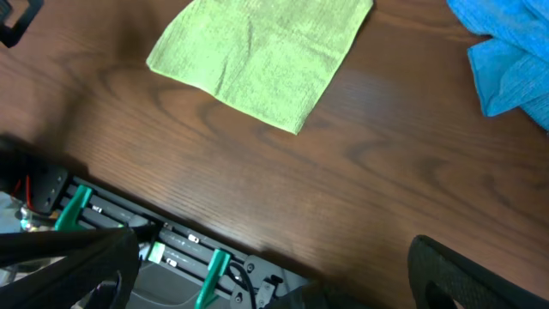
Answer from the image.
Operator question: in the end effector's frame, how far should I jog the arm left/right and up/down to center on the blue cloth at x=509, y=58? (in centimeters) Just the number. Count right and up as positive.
+31.1, +3.3
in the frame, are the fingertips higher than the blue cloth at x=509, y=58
no
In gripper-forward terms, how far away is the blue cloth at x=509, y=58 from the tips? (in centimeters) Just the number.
31.2
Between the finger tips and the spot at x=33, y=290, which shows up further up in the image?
the finger tips
